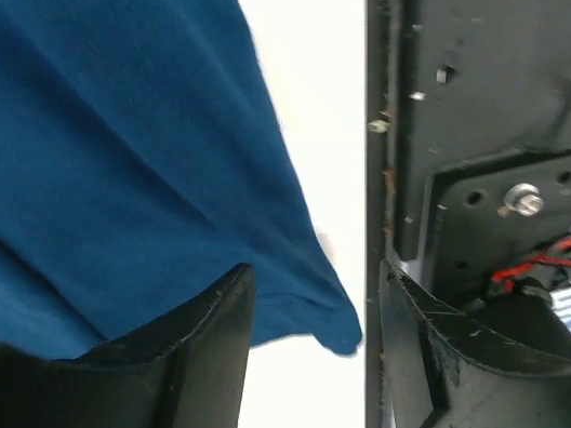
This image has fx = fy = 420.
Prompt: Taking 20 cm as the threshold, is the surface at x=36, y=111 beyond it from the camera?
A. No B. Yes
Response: A. No

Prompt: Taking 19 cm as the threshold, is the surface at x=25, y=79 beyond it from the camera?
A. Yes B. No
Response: B. No

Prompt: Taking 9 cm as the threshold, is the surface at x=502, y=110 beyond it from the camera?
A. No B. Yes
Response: B. Yes

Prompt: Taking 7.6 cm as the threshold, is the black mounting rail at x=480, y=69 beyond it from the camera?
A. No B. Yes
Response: B. Yes

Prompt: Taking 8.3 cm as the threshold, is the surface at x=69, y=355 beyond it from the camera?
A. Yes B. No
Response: A. Yes

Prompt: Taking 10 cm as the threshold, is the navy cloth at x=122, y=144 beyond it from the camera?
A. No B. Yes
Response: B. Yes

